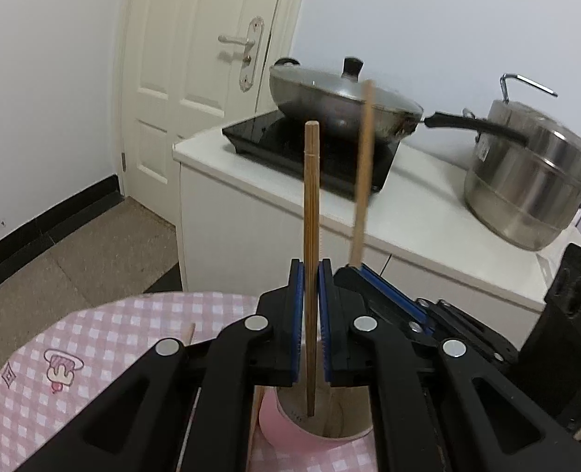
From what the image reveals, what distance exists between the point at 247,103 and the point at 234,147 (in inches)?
18.49

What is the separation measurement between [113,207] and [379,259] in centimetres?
154.3

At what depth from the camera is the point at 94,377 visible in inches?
8.46

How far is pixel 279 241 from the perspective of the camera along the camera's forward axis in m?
0.453

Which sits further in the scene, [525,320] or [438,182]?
[438,182]

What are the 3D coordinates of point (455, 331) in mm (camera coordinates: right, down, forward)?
(89, 56, 136)

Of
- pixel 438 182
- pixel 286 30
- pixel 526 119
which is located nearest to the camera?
pixel 526 119

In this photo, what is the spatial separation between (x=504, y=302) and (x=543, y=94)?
60.5 centimetres

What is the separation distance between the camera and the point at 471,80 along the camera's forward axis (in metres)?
0.561

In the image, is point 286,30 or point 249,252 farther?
point 286,30

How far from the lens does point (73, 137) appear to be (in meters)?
1.080

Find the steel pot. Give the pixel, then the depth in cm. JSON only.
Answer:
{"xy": [537, 178], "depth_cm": 34.0}

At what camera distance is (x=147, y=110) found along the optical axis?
3.651 feet

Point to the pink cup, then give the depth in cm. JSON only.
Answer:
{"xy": [283, 423], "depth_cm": 15.4}

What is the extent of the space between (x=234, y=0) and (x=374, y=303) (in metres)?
1.001

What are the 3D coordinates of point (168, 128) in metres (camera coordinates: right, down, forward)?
(-0.540, -0.447, 1.112)

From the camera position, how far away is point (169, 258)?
126.6 centimetres

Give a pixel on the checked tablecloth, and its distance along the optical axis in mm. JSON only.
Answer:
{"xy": [90, 355], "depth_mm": 231}

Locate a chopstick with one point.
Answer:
(186, 442)

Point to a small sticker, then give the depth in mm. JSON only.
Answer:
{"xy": [484, 151], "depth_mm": 431}

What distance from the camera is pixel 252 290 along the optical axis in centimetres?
54.3

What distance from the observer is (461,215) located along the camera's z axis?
47.6 centimetres
